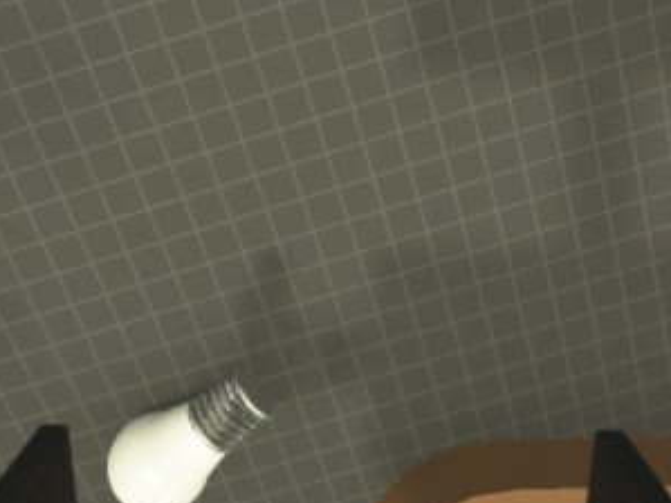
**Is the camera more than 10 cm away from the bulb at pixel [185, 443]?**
yes

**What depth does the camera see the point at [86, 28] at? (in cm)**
20.2 cm

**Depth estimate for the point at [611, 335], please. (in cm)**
24.7 cm

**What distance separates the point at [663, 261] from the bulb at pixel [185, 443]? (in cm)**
14.0 cm

